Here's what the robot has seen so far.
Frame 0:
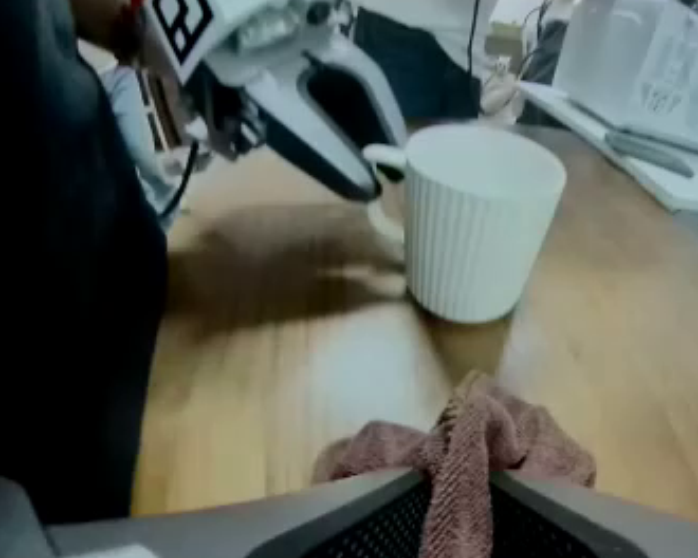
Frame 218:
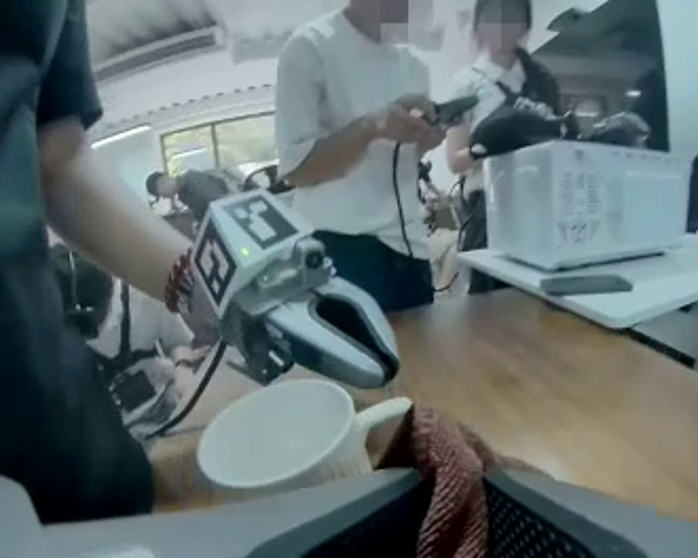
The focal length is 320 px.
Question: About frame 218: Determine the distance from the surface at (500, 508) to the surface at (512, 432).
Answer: About 20.7 cm

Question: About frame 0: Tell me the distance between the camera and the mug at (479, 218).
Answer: About 14.9 cm

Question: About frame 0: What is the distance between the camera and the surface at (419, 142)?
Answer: About 17.4 cm

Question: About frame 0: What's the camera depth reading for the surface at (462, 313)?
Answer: About 19.5 cm

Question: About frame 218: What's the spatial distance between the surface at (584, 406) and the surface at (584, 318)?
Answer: About 22.6 cm

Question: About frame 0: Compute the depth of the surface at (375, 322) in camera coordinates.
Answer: About 21.3 cm

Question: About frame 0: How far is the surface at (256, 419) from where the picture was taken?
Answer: About 17.5 cm

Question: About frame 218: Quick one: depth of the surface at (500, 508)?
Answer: About 6.9 cm

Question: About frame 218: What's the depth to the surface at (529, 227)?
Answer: About 59.3 cm

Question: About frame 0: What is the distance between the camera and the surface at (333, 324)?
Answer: About 21.6 cm

